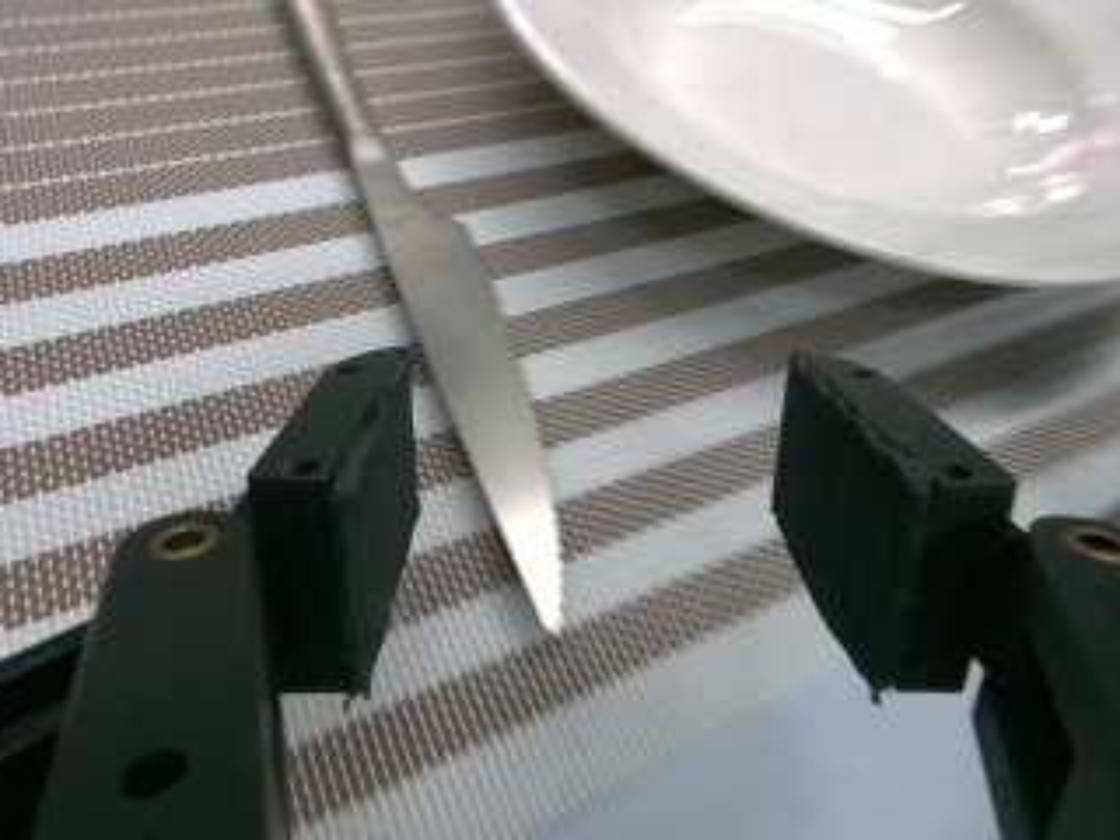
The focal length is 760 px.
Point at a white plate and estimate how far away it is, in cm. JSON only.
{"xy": [988, 138], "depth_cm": 22.7}
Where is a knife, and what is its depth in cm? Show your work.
Position in the image: (428, 250)
Endpoints: (414, 320), (492, 288)
Size in pixels = √((492 - 414)² + (320 - 288)²) = 84 px
True size ≈ 1.9 cm
Distance = focal length × true size / size in pixels = 760 × 1.9 / 84 = 17.2 cm
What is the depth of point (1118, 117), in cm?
21.2
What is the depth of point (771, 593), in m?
0.143
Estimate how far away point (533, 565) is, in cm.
13.6
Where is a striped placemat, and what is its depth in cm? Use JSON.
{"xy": [159, 278], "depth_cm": 16.0}
